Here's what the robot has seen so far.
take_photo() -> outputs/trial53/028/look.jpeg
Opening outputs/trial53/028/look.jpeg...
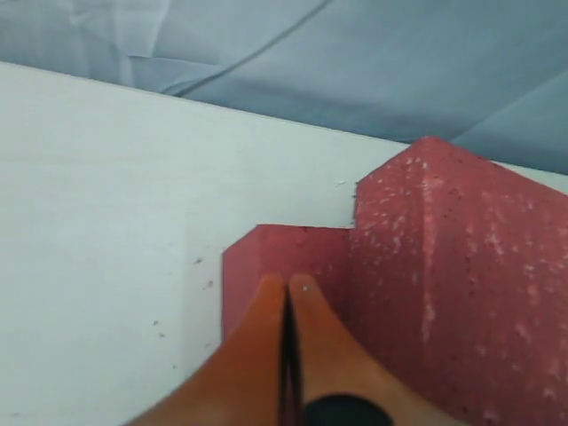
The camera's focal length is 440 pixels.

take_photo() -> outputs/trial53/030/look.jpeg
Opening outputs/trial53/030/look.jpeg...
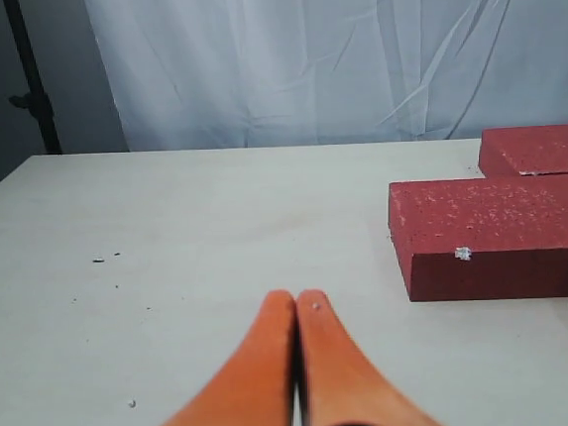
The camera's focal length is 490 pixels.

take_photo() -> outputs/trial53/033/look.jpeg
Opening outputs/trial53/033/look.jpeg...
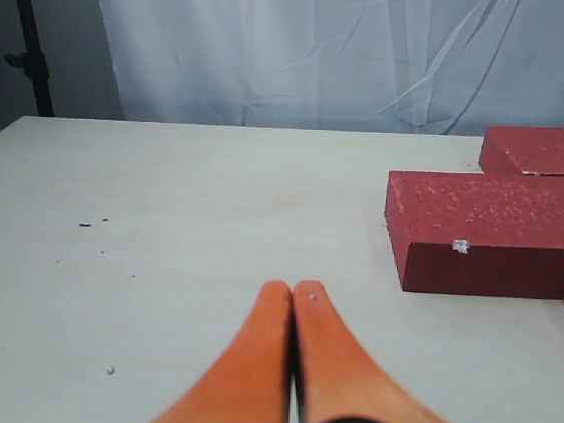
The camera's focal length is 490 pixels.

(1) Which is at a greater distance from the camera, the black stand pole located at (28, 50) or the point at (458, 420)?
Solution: The black stand pole located at (28, 50)
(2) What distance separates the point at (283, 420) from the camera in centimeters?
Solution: ~6.8 cm
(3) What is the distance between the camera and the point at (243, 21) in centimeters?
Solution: ~63.8 cm
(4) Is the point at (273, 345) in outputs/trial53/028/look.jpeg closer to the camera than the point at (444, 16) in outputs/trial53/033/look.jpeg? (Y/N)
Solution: Y
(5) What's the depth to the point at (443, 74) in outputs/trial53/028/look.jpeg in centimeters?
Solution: ~25.7 cm
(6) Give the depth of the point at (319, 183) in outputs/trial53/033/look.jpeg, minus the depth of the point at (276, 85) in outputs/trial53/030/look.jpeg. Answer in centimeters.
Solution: -11.4 cm
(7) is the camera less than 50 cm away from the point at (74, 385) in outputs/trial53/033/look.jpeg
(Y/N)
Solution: Y
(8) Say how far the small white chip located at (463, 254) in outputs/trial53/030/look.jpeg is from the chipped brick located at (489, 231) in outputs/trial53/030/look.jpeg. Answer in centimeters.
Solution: ~3.7 cm
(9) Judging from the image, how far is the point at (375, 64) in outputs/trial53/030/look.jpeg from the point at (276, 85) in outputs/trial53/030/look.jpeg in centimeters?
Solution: ~13.7 cm
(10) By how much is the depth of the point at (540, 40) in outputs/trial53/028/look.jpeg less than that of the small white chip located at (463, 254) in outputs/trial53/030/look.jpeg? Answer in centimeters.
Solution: 15.0 cm
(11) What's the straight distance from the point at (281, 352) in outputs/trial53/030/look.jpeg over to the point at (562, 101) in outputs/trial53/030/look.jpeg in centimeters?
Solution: ~70.0 cm
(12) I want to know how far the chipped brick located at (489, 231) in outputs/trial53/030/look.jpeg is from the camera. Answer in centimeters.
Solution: ~40.0 cm
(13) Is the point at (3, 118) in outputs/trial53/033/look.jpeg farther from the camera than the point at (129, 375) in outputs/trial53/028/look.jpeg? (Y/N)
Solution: Y
